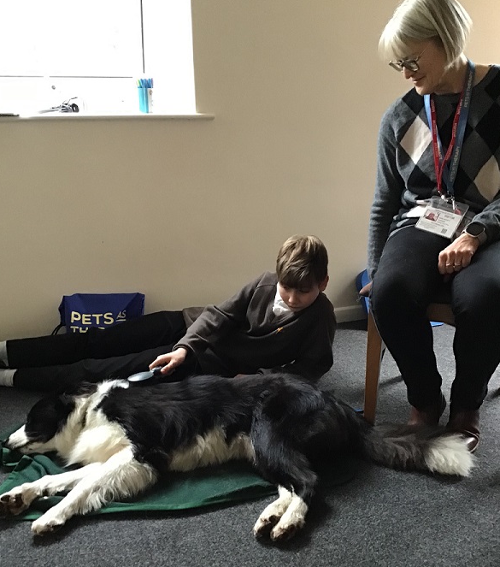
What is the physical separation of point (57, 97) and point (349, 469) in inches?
81.1

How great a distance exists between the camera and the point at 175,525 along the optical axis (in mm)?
1386

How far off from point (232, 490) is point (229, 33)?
72.1 inches

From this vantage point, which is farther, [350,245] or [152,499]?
[350,245]

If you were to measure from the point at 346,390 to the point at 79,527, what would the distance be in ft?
3.60

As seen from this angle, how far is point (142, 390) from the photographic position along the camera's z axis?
5.50ft

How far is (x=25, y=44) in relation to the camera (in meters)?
2.48

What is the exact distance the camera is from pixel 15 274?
93.2 inches

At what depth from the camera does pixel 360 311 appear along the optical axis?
113 inches

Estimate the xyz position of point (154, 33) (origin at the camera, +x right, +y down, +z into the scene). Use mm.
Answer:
(-445, -1160, 2567)

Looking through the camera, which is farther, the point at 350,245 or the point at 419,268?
the point at 350,245

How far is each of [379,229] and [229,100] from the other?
97 cm

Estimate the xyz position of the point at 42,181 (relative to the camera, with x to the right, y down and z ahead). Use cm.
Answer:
(-86, -42, 230)

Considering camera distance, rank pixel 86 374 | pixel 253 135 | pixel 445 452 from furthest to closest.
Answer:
pixel 253 135 → pixel 86 374 → pixel 445 452

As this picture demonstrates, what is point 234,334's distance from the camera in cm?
199

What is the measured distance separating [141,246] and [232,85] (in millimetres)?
812

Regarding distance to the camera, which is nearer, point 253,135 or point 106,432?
point 106,432

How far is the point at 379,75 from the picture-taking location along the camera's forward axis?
262cm

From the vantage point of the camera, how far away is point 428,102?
173 centimetres

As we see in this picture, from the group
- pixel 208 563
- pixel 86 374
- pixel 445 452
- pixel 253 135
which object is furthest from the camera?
pixel 253 135

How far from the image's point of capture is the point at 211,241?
8.42ft

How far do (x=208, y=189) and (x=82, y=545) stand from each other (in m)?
1.59

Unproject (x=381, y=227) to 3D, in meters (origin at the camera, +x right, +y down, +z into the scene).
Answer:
(0.45, -0.19, 1.91)
